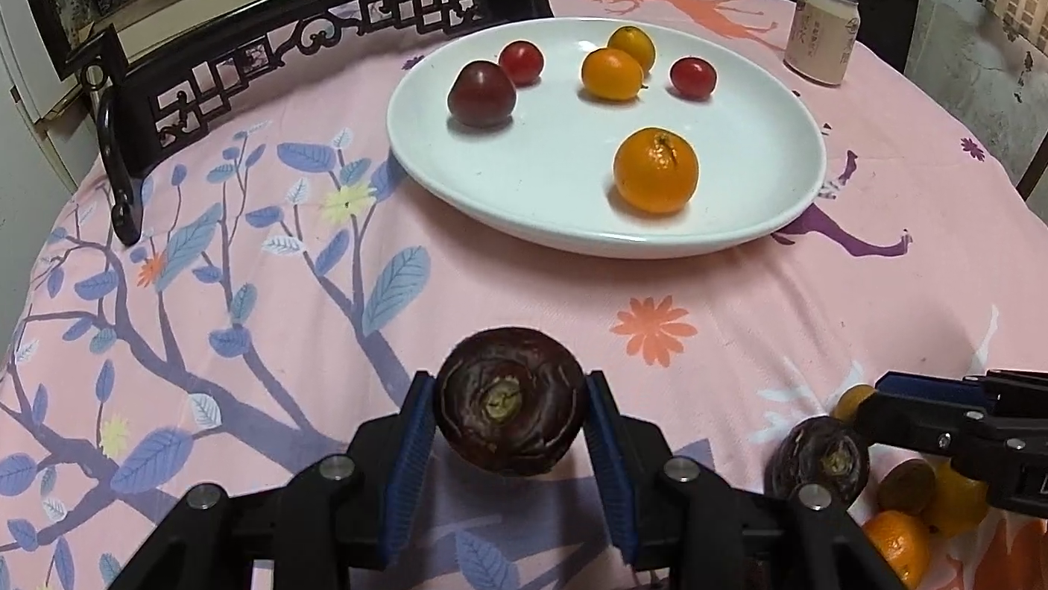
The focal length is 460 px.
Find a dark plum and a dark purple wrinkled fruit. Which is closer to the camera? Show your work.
Dark plum: pixel (480, 93), depth ~ 24.3 cm
Dark purple wrinkled fruit: pixel (510, 427), depth ~ 10.7 cm
Compare the depths: 10.7 < 24.3
Closer: dark purple wrinkled fruit
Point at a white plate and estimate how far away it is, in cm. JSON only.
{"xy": [581, 233], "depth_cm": 16.6}
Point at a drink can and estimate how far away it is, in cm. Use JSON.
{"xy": [821, 35], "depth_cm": 30.0}
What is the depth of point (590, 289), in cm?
19.5
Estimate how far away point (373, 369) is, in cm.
17.2
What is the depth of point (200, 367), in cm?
17.6
